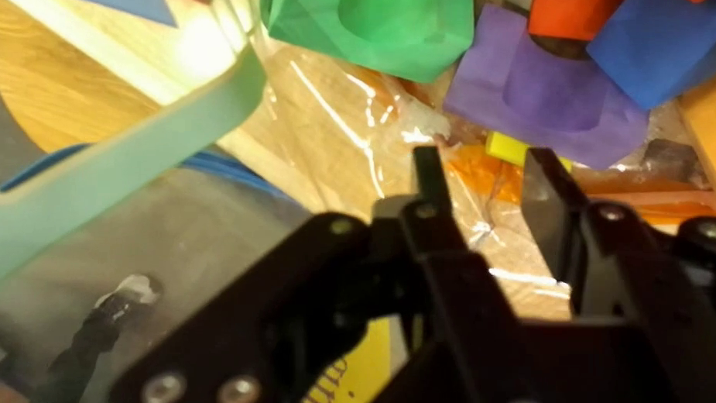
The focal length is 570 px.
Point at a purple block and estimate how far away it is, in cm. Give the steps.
Pixel: (539, 96)
Edge pixels: (465, 55), (645, 132)
Span in the image = √((645 − 465)² + (132 − 55)²) = 196 px
Real span ≈ 7.9 cm
Distance from the camera = focal length × real span ÷ span in the image = 570 × 7.9 ÷ 196 = 23.0 cm
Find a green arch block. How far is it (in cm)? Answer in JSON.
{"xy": [391, 22], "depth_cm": 22.7}
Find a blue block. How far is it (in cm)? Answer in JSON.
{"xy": [673, 40], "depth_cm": 20.1}
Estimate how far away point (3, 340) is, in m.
1.933
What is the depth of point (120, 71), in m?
0.322
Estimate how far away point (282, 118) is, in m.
0.309
